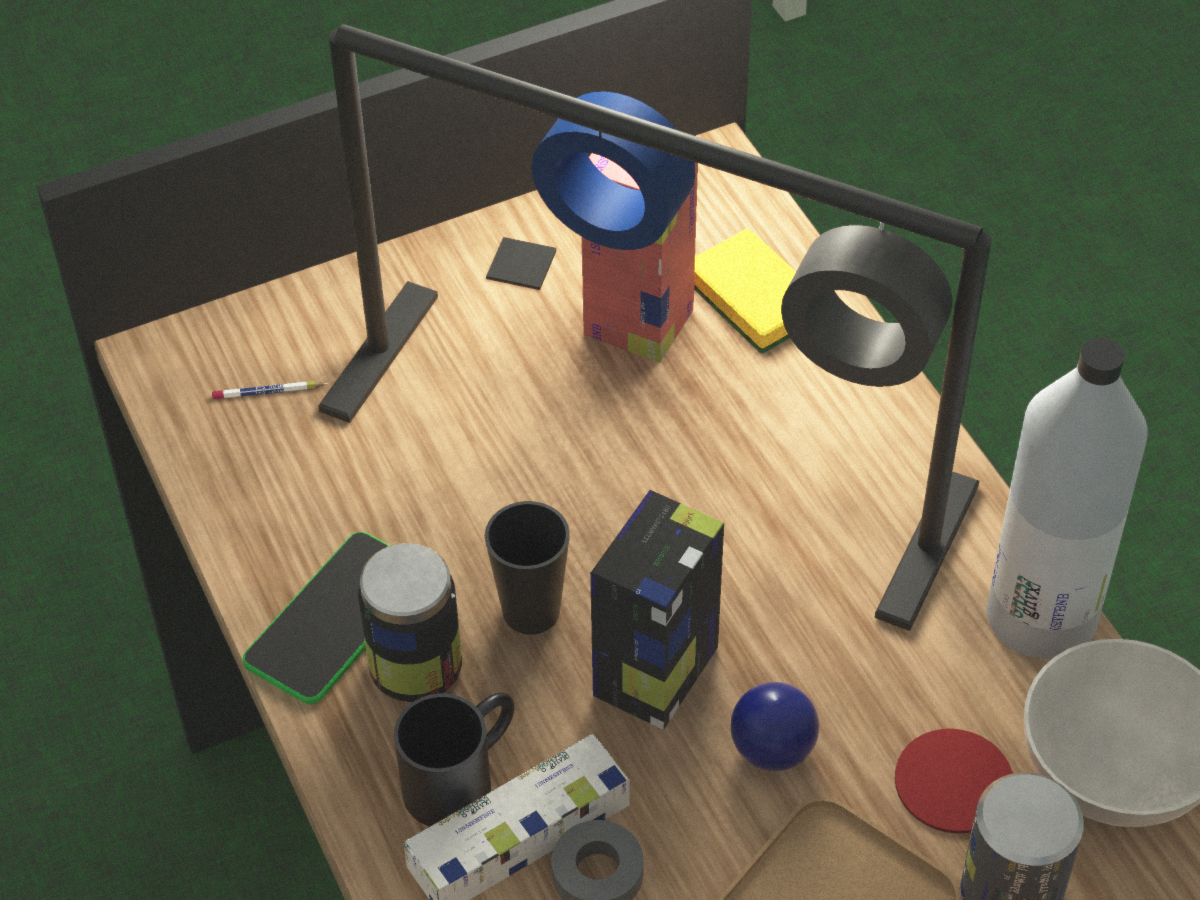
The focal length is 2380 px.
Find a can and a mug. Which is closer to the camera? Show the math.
Can: pixel (1022, 840), depth ~ 163.5 cm
Mug: pixel (445, 744), depth ~ 179.9 cm
Compare the depths: 163.5 < 179.9
Closer: can
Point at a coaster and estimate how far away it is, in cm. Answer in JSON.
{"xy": [947, 777], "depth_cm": 179.0}
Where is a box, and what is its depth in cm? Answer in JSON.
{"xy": [656, 608], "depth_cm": 170.4}
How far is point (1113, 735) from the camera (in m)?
1.812
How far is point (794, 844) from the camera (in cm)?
175.6
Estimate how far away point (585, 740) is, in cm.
177.3
